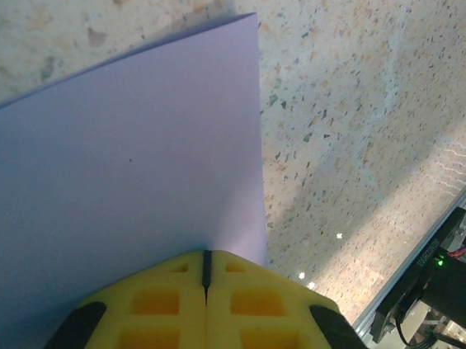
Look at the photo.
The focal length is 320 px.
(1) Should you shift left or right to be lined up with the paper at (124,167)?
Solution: Left.
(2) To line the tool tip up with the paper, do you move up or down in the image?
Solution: Up.
